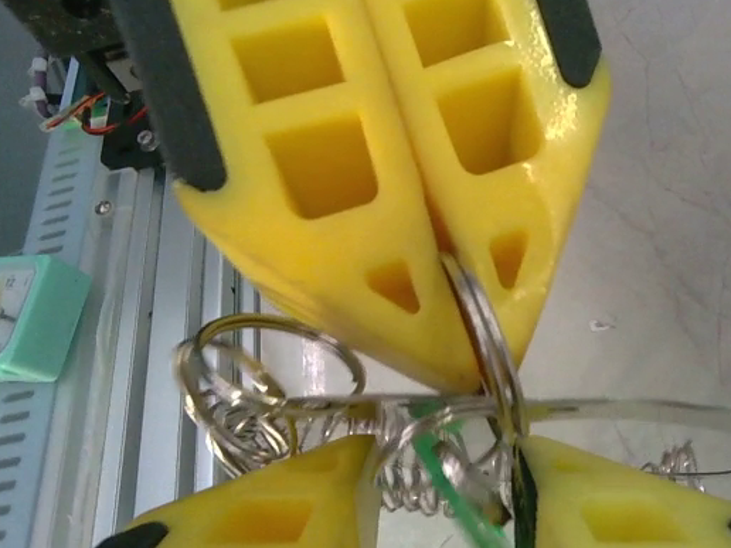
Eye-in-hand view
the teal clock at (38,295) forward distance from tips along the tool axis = 17.1 centimetres.
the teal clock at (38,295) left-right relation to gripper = Left.
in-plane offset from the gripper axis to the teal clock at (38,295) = Left 20.2 centimetres and down 6.8 centimetres.
